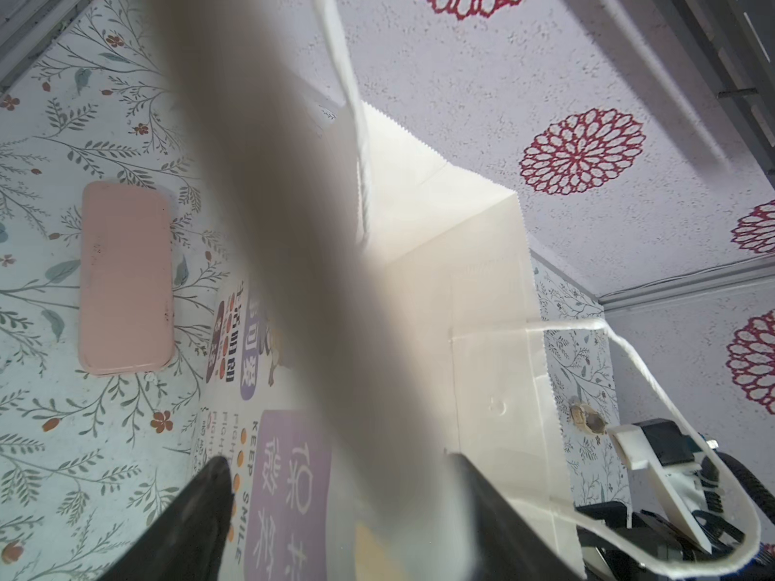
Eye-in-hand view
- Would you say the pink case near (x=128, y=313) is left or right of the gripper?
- Left.
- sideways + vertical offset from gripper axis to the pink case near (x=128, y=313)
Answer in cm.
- Left: 18.1 centimeters, down: 5.7 centimeters.
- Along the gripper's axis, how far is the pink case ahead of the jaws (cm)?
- Roughly 18.4 centimeters.
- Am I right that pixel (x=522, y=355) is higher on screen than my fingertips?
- Yes.
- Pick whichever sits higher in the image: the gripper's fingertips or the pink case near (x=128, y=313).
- The pink case near (x=128, y=313).
